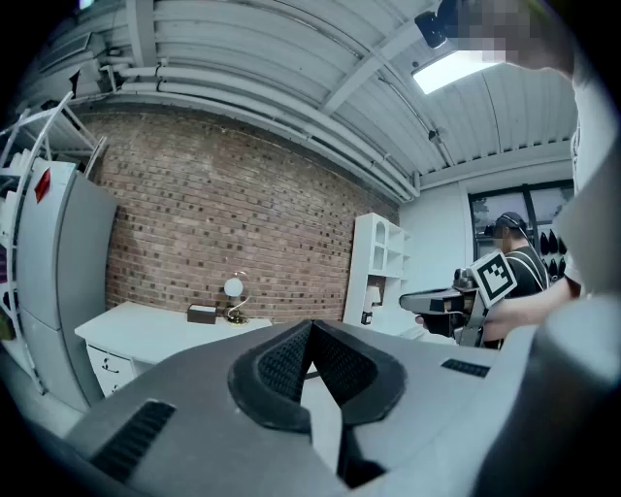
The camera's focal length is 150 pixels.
Range to the surface at x=292, y=215 in m? -> 1.36m
How far back from the lens is the surface at x=243, y=279 in m? -> 1.11m
Would you say the surface at x=380, y=182 sits under 0.8m away from the camera? -> no
Please tell me the depth of the surface at x=309, y=363 as seen from the camera. I need it in m. -> 0.10m
